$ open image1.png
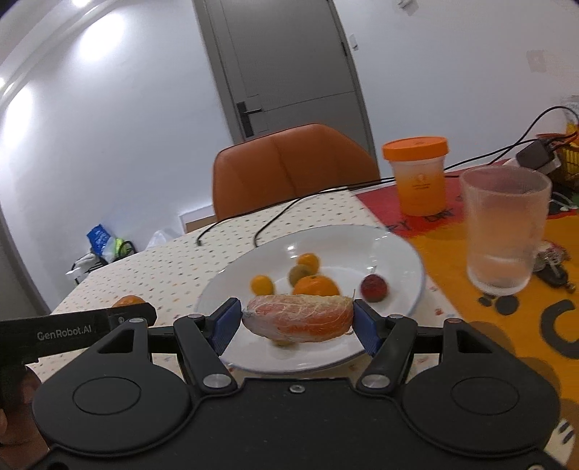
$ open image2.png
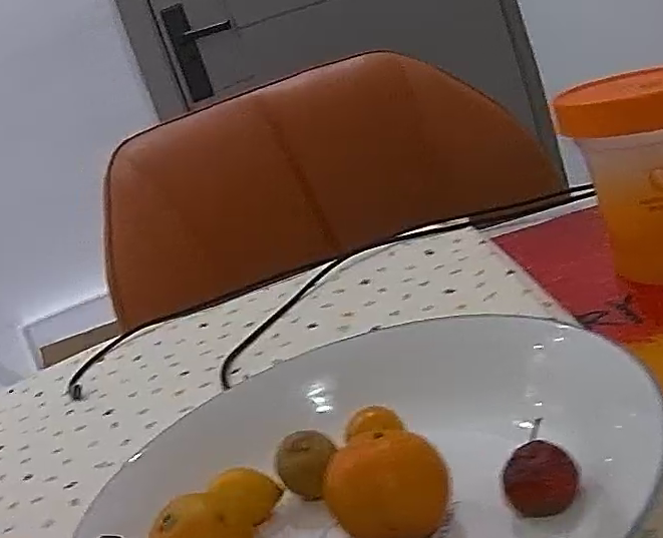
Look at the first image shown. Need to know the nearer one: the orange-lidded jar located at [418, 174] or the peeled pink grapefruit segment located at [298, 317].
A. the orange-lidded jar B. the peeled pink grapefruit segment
B
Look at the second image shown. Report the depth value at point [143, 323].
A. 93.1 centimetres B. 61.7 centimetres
B
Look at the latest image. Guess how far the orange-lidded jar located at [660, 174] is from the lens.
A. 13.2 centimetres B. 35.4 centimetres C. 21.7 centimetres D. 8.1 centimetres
B
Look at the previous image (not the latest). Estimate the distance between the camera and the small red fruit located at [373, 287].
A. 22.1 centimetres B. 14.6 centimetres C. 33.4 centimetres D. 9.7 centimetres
A
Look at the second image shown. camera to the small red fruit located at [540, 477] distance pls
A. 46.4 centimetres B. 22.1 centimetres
B
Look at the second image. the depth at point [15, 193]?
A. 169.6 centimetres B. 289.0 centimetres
A
